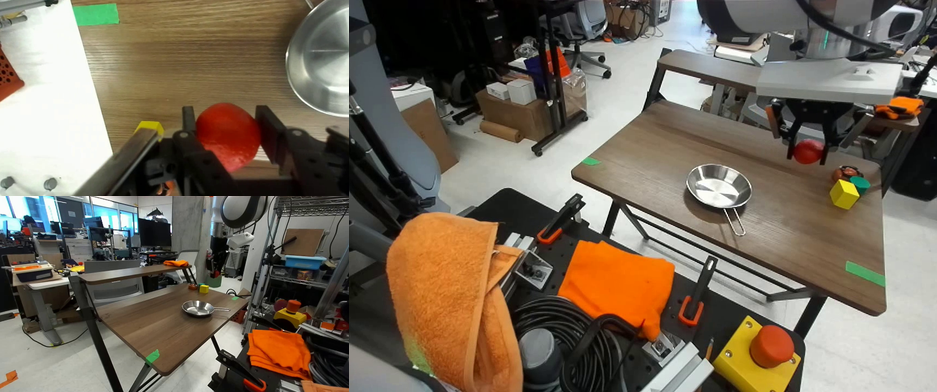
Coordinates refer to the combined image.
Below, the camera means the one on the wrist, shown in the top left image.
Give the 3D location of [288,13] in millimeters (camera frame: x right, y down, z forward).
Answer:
(119, -89, 255)

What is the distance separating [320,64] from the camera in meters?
0.265

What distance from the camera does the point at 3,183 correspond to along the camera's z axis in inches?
68.54

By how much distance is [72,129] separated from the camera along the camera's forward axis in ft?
4.437

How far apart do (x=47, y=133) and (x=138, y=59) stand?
1.316m

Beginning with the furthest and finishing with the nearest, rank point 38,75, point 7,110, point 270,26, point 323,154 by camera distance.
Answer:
point 7,110 → point 38,75 → point 270,26 → point 323,154

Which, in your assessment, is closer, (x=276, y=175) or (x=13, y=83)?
(x=276, y=175)

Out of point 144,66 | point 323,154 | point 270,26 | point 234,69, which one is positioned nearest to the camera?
point 323,154

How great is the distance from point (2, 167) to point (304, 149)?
206.8 centimetres

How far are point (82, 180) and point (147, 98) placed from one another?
4.698 ft

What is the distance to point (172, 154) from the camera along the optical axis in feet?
0.389

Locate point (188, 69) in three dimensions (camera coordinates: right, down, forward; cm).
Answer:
(1.7, -3.6, 30.9)

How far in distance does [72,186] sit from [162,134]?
1512mm

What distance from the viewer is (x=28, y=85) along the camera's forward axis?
126.9cm

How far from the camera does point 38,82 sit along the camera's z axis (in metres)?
1.239

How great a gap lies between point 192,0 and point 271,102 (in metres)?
0.153

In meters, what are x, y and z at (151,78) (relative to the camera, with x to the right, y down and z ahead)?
(-0.030, -0.026, 0.327)

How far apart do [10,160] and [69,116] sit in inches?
27.60

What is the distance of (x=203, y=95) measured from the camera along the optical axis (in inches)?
12.64

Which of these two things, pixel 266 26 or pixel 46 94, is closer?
pixel 266 26

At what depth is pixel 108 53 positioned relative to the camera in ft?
1.071

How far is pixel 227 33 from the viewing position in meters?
0.279

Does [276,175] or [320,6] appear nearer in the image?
[320,6]
